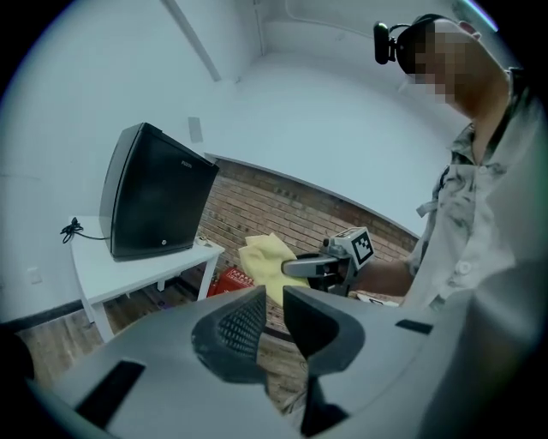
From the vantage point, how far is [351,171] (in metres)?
0.85

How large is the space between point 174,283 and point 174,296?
0.647ft

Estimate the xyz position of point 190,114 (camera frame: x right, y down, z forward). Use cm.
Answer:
(-71.7, -89.9, 81.1)

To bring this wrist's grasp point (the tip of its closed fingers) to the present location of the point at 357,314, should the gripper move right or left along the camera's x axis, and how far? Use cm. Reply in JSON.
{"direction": "right", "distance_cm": 3.6}

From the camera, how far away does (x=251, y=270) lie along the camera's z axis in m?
0.20

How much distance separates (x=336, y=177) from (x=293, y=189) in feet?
1.14

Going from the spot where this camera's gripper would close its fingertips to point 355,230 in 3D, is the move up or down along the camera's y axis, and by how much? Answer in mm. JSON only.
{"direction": "up", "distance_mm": 31}

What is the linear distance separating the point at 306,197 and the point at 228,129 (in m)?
0.91

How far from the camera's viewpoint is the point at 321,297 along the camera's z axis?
79 millimetres

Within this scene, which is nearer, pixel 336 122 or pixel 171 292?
pixel 336 122

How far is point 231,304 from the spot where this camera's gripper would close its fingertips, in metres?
0.05

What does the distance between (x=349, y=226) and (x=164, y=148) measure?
1.21 meters

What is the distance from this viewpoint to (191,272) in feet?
3.99

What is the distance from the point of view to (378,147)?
0.81m

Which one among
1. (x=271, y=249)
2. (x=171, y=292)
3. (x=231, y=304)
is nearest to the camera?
(x=231, y=304)

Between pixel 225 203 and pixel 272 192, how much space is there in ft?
1.44

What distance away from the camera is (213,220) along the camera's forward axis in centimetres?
114.2

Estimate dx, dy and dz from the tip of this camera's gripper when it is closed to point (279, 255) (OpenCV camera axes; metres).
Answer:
(0.001, 0.008, 0.109)

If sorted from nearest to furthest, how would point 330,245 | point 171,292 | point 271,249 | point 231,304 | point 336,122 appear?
point 231,304
point 271,249
point 330,245
point 336,122
point 171,292

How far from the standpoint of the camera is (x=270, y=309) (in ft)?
3.42

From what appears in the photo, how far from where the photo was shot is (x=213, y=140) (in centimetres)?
99.3

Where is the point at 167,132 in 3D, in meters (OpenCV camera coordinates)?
(-0.818, -0.666, 0.711)

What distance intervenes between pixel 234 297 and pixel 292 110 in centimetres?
129.5

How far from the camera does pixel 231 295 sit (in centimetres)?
8.4

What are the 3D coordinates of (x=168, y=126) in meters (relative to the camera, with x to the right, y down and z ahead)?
(-0.807, -0.709, 0.692)

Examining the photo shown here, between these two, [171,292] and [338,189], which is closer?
[338,189]

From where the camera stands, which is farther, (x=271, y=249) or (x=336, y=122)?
(x=336, y=122)
